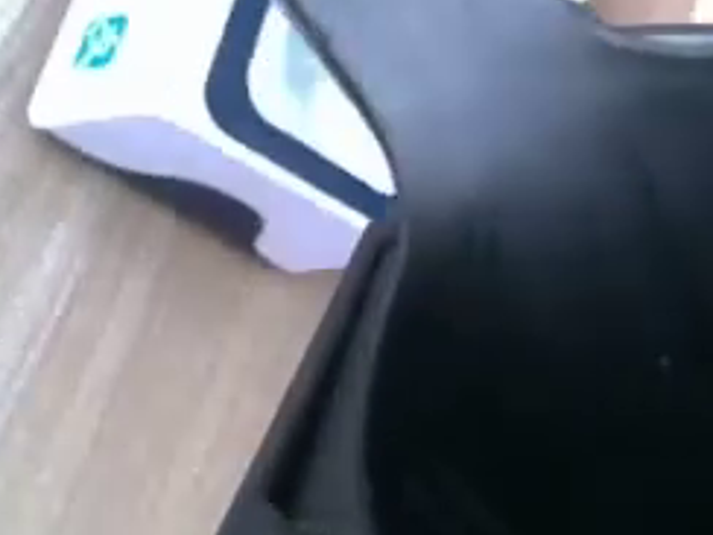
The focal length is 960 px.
depth from camera for the spot at 86,416
(A) 17.7 inches (B) 12.1 inches
=> (B) 12.1 inches
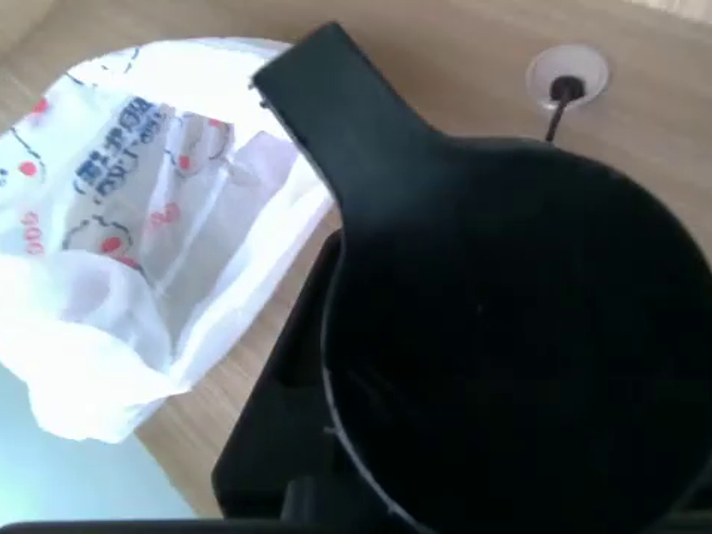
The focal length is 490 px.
depth from camera for the spot at 196,417
(A) 14.1 inches (B) 3.7 inches (C) 7.2 inches
=> (A) 14.1 inches
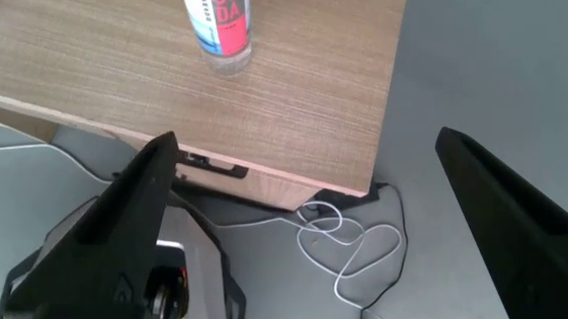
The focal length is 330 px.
depth from camera for the spot at 560,70
(A) 52.4 inches (B) 35.9 inches
=> (A) 52.4 inches
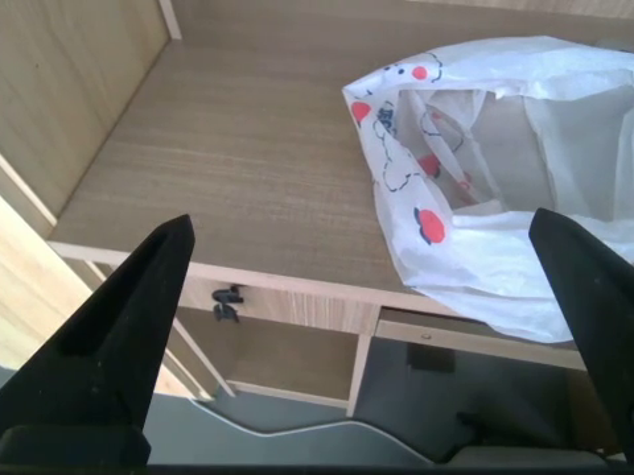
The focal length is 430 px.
depth from camera for the spot at 564,430
(A) 23.8 inches (B) 38.1 inches
=> (B) 38.1 inches
